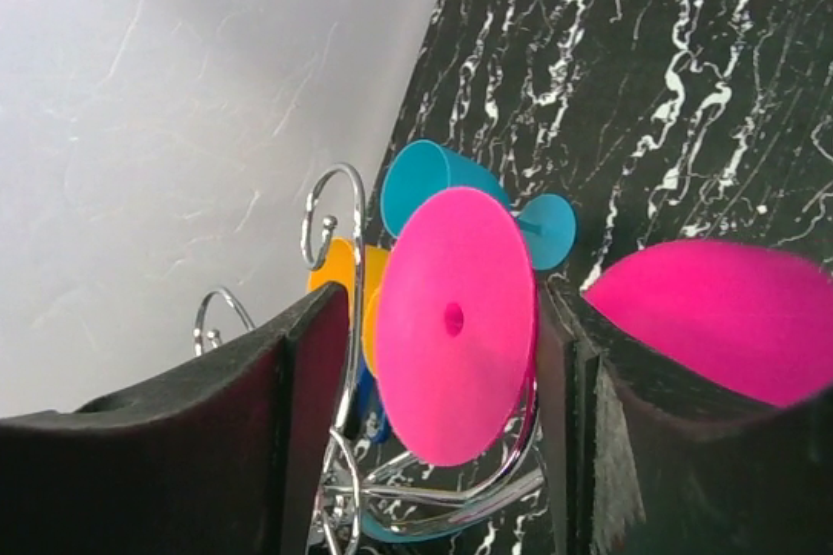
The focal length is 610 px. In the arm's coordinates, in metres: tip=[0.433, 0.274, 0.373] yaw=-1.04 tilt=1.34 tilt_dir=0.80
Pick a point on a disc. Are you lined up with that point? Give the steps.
Disc: at (456, 348)
Where the gripper would land if lowered straight down: (484, 300)
Error right in the image ~ -0.010 m
Error up in the image ~ -0.011 m
Image right, in the arm's axes = (cos(yaw), sin(yaw)) = (cos(-1.04), sin(-1.04)) = (0.506, -0.862)
Image up, in the arm's axes = (-sin(yaw), cos(yaw)) = (0.862, 0.506)
Move = error right * image right + error up * image up = -0.010 * (0.506, -0.862) + (-0.011) * (0.862, 0.506) = (-0.015, 0.003) m
Goal = tip + move = (0.433, 0.274) + (-0.015, 0.003) = (0.418, 0.277) m
Length of the move = sqrt((-0.015)**2 + 0.003**2) = 0.015 m
Lined up (within 0.02 m)? 0.015 < 0.02, so yes
